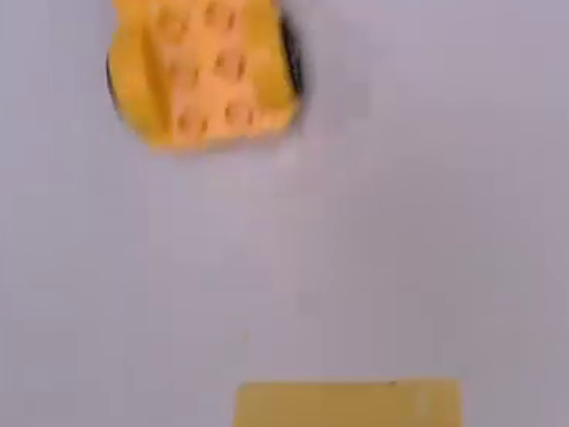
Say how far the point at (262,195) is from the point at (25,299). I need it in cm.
10.4 cm
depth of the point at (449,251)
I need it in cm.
22.5 cm
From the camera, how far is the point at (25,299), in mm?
249 mm
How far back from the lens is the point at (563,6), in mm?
211 mm
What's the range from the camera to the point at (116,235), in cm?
24.1 cm
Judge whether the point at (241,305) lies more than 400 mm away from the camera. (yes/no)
no
